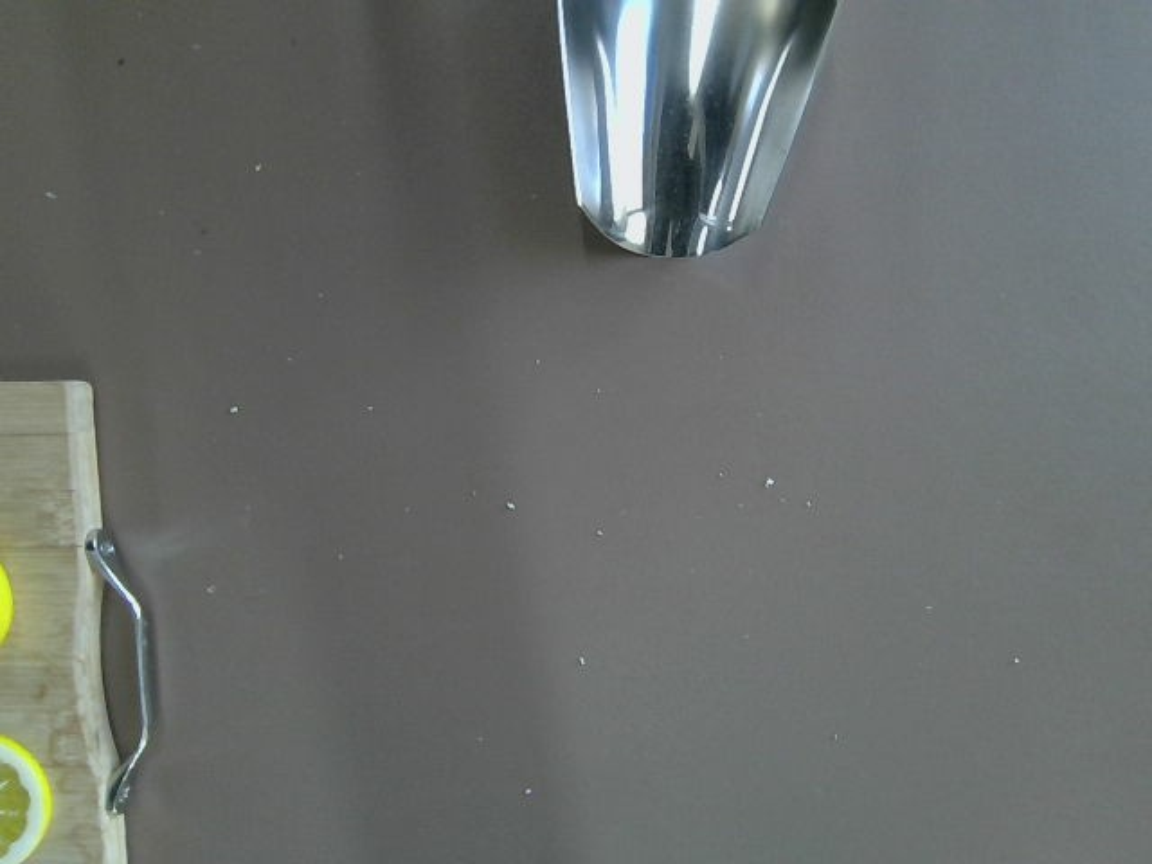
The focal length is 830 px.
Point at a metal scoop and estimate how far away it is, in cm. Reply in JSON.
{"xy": [686, 90], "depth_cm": 29.3}
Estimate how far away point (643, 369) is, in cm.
32.7
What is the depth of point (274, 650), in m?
0.343
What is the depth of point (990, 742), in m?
0.333
